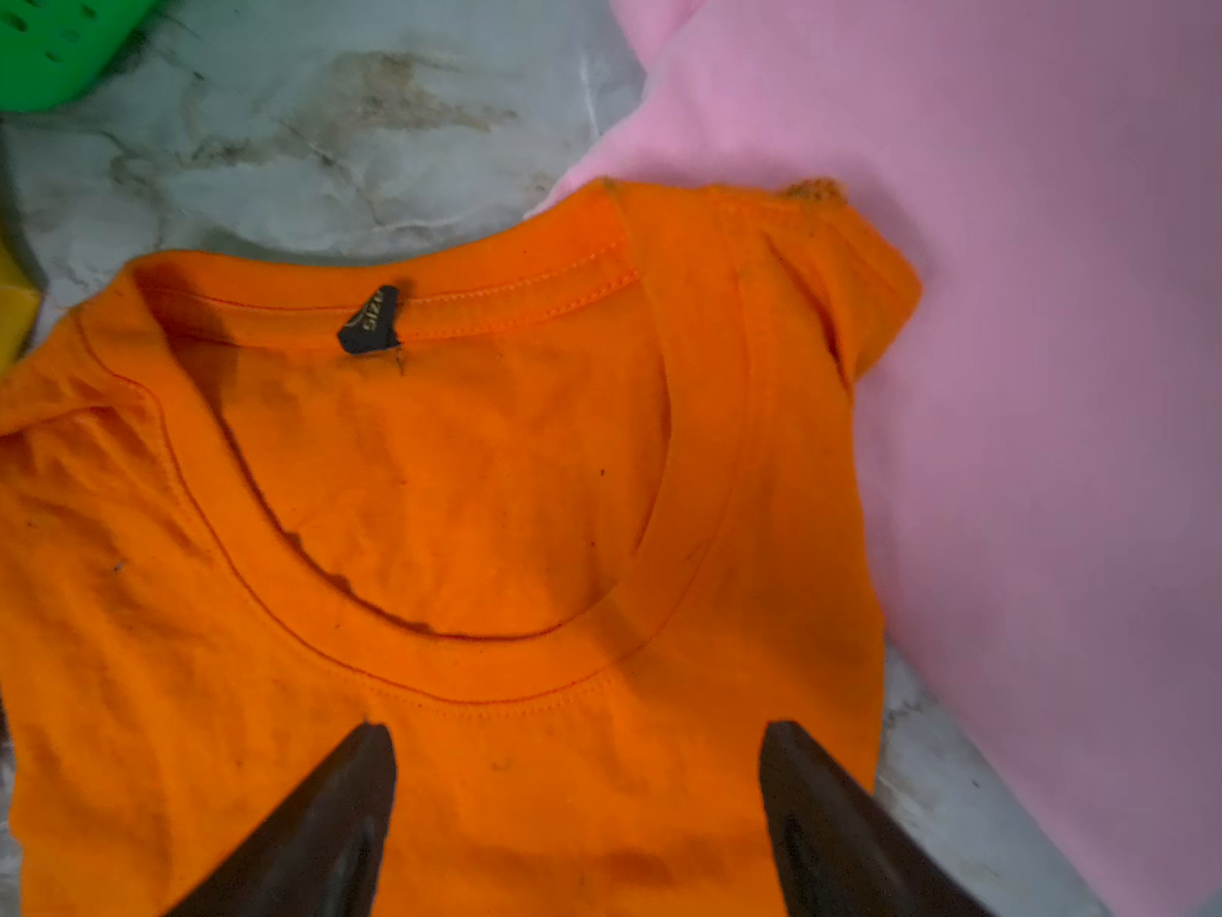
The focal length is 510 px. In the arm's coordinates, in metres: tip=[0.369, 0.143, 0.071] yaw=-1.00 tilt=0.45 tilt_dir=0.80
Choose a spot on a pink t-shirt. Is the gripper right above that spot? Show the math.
Pink t-shirt: pixel (1087, 398)
Spot straight below the gripper: (600, 653)
Error right in the image: about 0.125 m
Error up in the image: about 0.065 m
Image right, in the arm's axes = (cos(yaw), sin(yaw)) = (cos(-1.00), sin(-1.00)) = (0.540, -0.841)
Image up, in the arm's axes = (-sin(yaw), cos(yaw)) = (0.841, 0.540)
Move = error right * image right + error up * image up = 0.125 * (0.540, -0.841) + 0.065 * (0.841, 0.540) = (0.122, -0.070) m
New position = tip + move = (0.369, 0.143) + (0.122, -0.070) = (0.491, 0.073) m
Distance to move = sqrt(0.122^2 + (-0.070)^2) = 0.141 m
Lined up (within 0.02 m)? 0.141 >= 0.02, so no
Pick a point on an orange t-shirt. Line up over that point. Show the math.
Orange t-shirt: pixel (453, 516)
Spot straight below the gripper: (600, 653)
Error right in the image: about -0.041 m
Error up in the image: about 0.035 m
Image right, in the arm's axes = (cos(yaw), sin(yaw)) = (cos(-1.00), sin(-1.00)) = (0.540, -0.841)
Image up, in the arm's axes = (-sin(yaw), cos(yaw)) = (0.841, 0.540)
Move = error right * image right + error up * image up = -0.041 * (0.540, -0.841) + 0.035 * (0.841, 0.540) = (0.007, 0.053) m
New position = tip + move = (0.369, 0.143) + (0.007, 0.053) = (0.376, 0.196) m
Distance to move = sqrt(0.007^2 + 0.053^2) = 0.053 m
Lined up already (within 0.02 m)? 0.053 >= 0.02, so no
